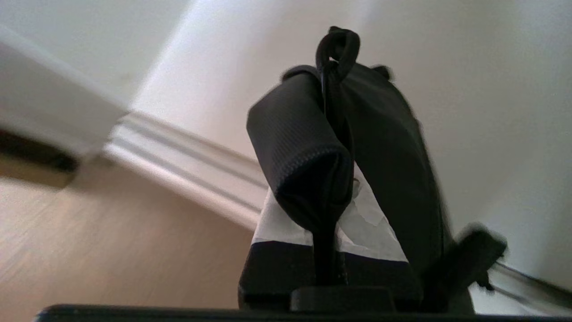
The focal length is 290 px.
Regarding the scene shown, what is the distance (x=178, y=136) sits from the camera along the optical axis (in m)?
0.582

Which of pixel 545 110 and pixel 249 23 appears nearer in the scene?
pixel 545 110

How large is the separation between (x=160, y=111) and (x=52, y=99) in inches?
7.29

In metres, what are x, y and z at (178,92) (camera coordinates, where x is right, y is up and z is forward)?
(-0.234, 0.149, 0.615)

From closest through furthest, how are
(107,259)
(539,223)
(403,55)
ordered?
1. (539,223)
2. (403,55)
3. (107,259)

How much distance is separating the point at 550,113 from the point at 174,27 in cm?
66.7

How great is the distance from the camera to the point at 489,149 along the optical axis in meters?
0.401

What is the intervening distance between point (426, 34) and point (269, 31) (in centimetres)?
30.1

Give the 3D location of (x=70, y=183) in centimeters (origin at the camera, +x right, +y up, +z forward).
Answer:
(-52.5, -5.1, 69.2)

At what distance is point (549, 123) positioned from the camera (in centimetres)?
38.8

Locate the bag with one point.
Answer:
(295, 134)

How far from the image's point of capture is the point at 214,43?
2.054 feet

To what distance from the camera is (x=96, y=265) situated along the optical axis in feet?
2.062

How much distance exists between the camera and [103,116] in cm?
55.5

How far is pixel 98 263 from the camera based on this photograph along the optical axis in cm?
62.9

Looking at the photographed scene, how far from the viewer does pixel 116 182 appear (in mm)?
681

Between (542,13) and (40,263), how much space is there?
3.621 feet

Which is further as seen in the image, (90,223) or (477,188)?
(90,223)
